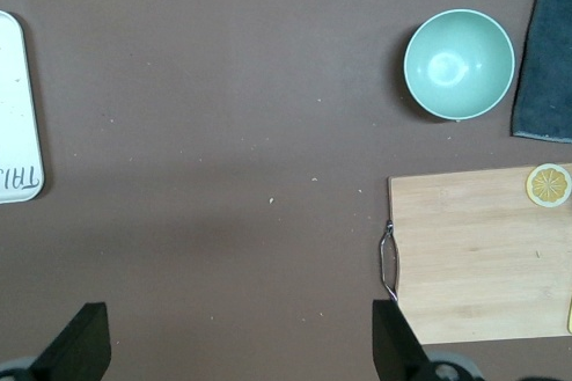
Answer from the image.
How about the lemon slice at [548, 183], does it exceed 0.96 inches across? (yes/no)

Yes.

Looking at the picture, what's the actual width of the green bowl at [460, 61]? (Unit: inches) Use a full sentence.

The green bowl at [460, 61] measures 5.2 inches across.

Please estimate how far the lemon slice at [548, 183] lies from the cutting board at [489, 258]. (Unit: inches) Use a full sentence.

The distance from the lemon slice at [548, 183] to the cutting board at [489, 258] is 5.0 inches.

